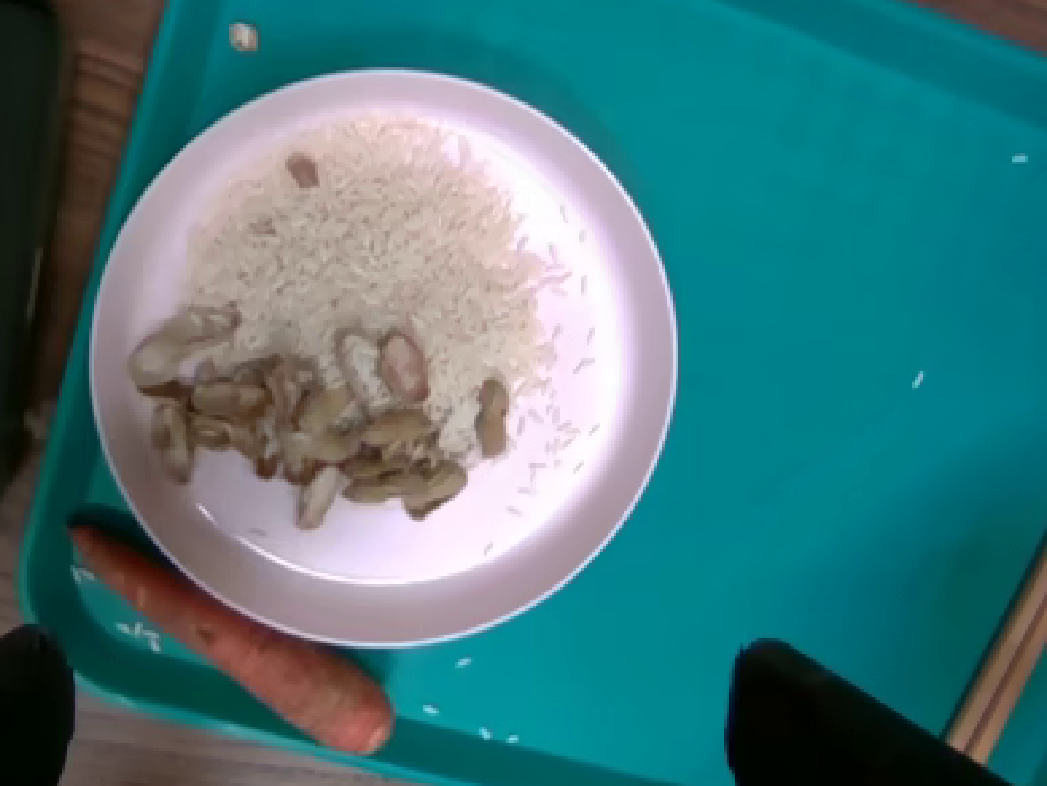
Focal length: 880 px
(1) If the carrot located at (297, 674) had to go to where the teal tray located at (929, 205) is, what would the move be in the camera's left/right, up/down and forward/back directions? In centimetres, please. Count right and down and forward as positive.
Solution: +21.9, -15.9, +0.9
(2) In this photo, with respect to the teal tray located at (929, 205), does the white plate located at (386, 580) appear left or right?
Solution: left
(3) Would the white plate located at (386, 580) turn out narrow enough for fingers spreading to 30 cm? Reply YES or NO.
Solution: YES
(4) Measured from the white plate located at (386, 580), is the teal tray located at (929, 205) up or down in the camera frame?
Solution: up
